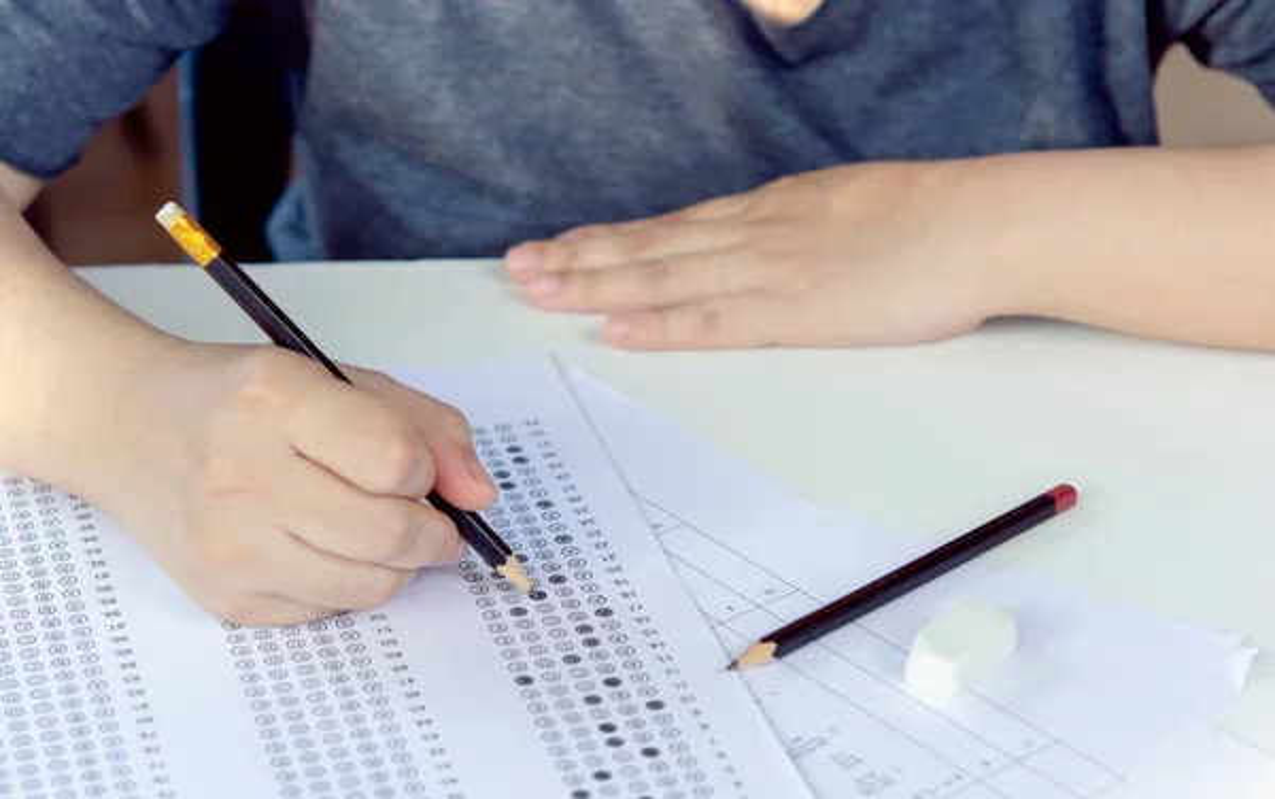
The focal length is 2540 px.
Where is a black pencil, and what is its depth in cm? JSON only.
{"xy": [304, 347], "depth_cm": 75.0}
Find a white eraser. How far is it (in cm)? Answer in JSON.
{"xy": [961, 647], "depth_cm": 71.2}
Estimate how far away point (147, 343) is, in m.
0.80
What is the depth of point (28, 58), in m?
0.89
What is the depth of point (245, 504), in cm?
72.9
